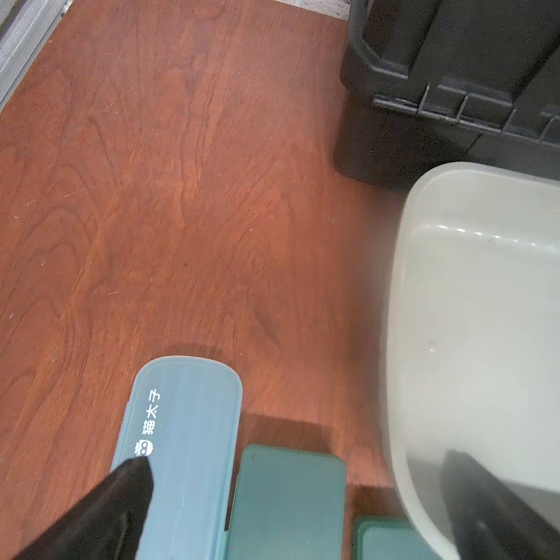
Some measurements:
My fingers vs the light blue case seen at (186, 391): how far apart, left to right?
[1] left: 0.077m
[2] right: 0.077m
1

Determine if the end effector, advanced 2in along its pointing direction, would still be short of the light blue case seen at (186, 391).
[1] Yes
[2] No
1

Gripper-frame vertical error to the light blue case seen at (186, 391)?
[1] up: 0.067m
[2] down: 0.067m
2

